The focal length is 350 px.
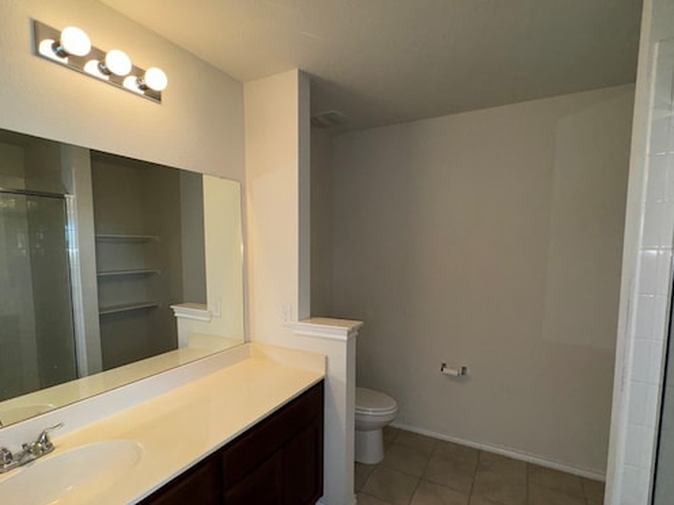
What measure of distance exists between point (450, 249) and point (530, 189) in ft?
2.05

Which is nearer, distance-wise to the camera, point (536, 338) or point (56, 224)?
point (56, 224)

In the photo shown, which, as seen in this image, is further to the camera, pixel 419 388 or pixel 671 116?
pixel 419 388

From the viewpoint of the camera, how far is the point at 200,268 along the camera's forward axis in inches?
72.7

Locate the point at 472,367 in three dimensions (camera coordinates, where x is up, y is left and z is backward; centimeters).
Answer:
(-85, -98, -250)

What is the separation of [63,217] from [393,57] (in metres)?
1.64

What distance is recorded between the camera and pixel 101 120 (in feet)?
4.59

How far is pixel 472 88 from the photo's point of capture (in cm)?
215

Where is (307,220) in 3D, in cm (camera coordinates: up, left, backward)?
(17, 17, -199)

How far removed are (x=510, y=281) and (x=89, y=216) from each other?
2.42 meters

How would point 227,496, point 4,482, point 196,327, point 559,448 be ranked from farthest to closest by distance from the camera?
point 559,448 > point 196,327 > point 227,496 > point 4,482

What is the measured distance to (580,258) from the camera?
7.15 feet

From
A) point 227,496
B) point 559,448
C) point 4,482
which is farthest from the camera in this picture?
point 559,448

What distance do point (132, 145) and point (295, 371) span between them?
1.34 m

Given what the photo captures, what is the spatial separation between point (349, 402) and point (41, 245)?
1.56 m

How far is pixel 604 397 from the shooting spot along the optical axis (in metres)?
2.13

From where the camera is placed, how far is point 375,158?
9.28ft

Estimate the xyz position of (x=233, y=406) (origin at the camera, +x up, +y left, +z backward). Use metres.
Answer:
(-0.67, 0.45, -1.44)

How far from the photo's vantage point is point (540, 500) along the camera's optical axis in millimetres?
1975

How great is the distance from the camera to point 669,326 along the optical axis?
1198 millimetres

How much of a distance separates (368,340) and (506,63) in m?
2.06

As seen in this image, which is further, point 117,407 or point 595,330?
point 595,330

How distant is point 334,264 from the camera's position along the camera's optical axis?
3.05 metres
